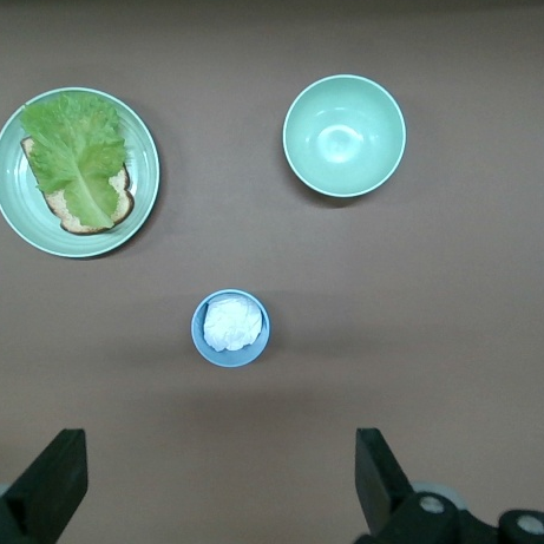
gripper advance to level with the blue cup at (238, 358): 0.35 m.
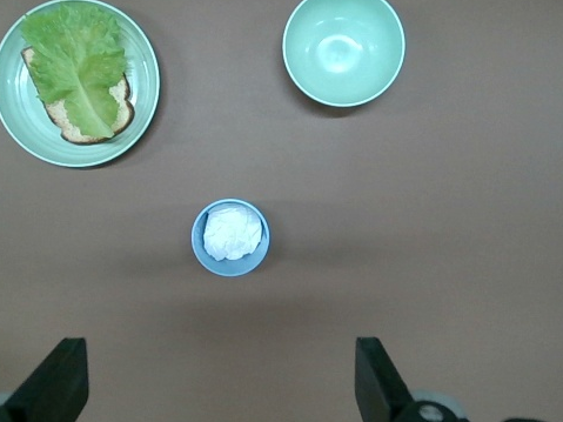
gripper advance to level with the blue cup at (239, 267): 0.35 m.
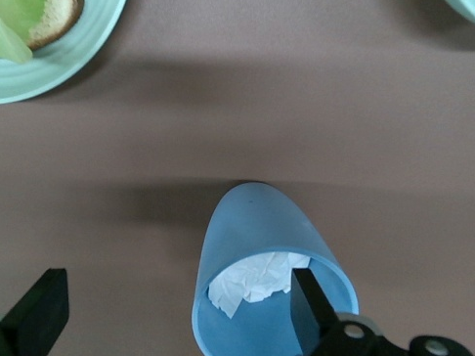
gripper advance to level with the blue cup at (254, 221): 0.04 m.
